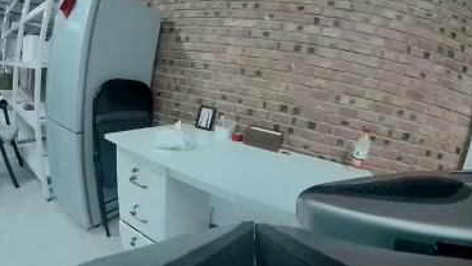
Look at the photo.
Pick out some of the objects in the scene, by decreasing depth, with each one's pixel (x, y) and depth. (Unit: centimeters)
black picture frame: [205, 120]; 122.2 cm
brown box: [257, 136]; 102.8 cm
black folding chair: [119, 106]; 101.1 cm
white bottle: [362, 148]; 84.5 cm
white plastic bag: [175, 138]; 75.1 cm
white cabinet: [154, 204]; 74.8 cm

